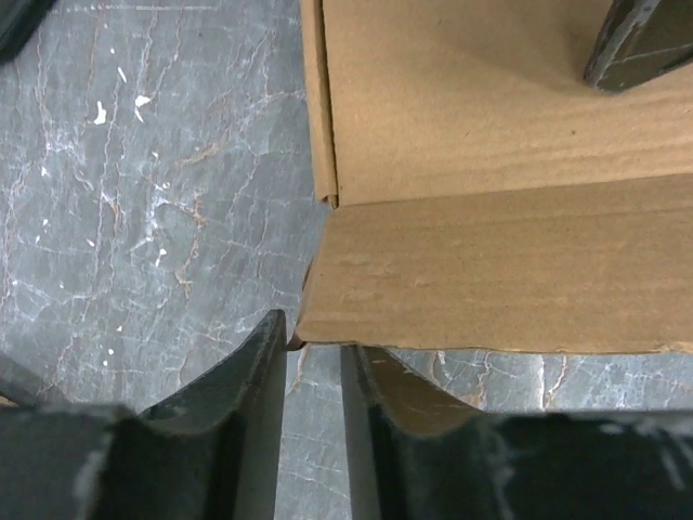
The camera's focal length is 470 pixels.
1. distance from camera to the spot at 637,148? Roughly is fine.
Roughly 12 cm.
2. Distance of the spot at 402,153 from the lens? Roughly is fine.
About 14 cm from the camera.
3. Would the spot at 494,223 be farther from the viewpoint than the spot at 253,192? Answer yes or no.
no
4. What's the z-distance of the spot at 618,98 from the camera? Roughly is fine.
Its depth is about 12 cm.
5. Q: distance between the spot at 618,98 and the spot at 494,223? Roughly is fine.
It comes to 4 cm.
